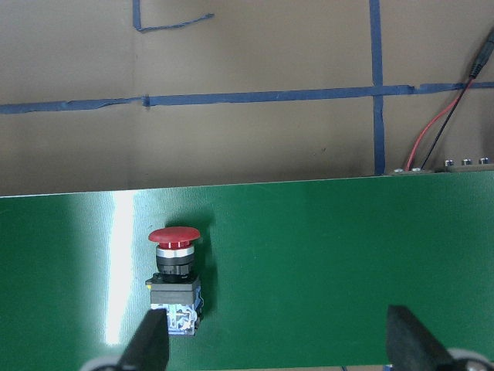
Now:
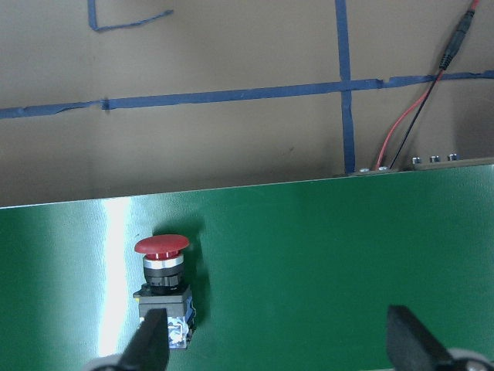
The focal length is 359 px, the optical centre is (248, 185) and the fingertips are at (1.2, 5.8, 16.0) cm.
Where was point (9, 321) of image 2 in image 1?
[28, 303]
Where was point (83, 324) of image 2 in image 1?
[95, 310]
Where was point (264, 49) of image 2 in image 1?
[300, 52]
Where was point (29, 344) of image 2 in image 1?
[44, 326]
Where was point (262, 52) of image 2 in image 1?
[298, 56]
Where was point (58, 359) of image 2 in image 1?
[70, 342]
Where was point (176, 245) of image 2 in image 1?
[187, 236]
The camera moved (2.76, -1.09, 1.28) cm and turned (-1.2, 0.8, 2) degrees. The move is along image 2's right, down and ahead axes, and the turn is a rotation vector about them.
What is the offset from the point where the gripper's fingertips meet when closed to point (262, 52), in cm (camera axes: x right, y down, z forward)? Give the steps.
In image 1: (298, 56)
Lens distortion: small
With the camera's turn undone = (298, 56) rotated by (1.2, -0.8, -2) degrees = (289, 46)
Disparity in x = 289 - 262 = 27 px
Pixels from centre = 289 - 248 = 41 px
Depth = (focal length * move right - pixels from centre * move ahead) / disparity = (359 * 2.76 - 41 * 1.28) / 27 = (990.84 - 52.48) / 27 = 938.36 / 27 = 34.8 cm
Right of the camera = (x - centre x) * depth / focal length = (262 - 248) * 34.8 / 359 = 1.4 cm
Down from the camera = (y - centre y) * depth / focal length = (52 - 185) * 34.8 / 359 = -12.9 cm
From the fingertips = (right, down, depth) - fingertips = (1.4, -12.9, 34.8) - (1.2, 5.8, 16.0) = (0.2, -18.7, 18.8) cm
Between the fingers? no
